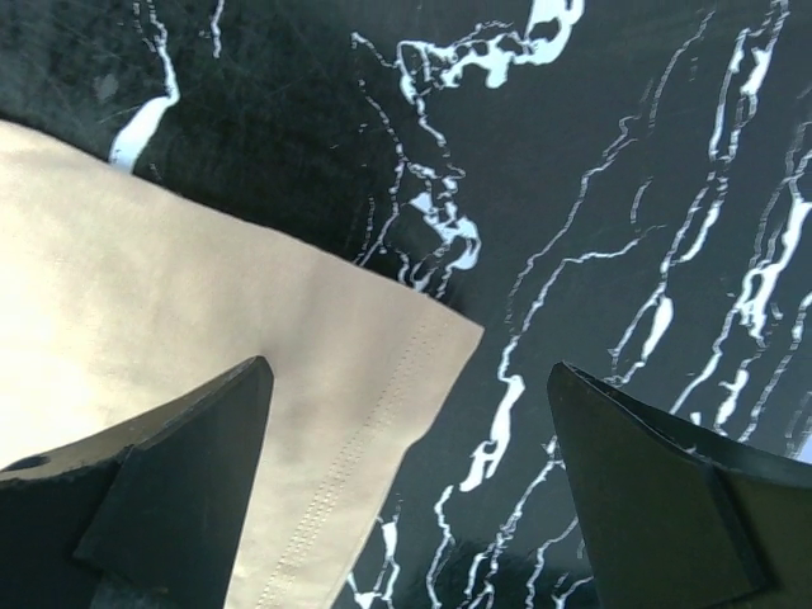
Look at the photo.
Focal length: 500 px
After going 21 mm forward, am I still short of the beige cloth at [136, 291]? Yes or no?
No
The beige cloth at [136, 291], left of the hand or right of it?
left
